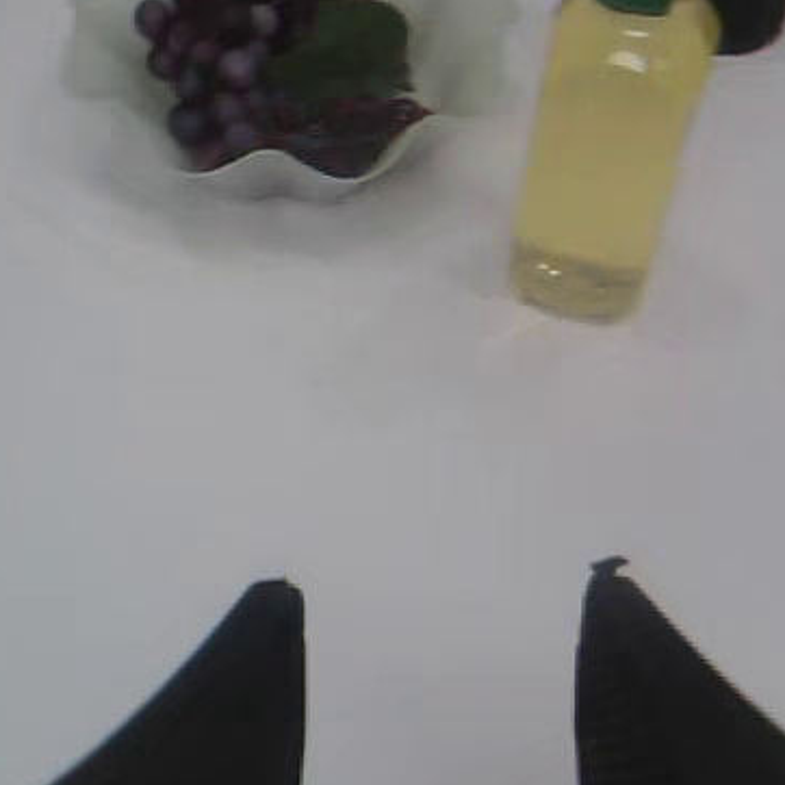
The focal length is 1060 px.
Q: Looking at this frame, should the TCP go left to align with the bottle @ (610, 148)?
[A] No
[B] Yes
A: A
Q: vertical offset, wrist-cam image, gripper line to the bottle @ (610, 148)
Report lengths in cm.
A: 0.9 cm up
Q: remaining gripper advance to the bottle @ (610, 148)?
[A] 30.0 cm
[B] 49.0 cm
A: A
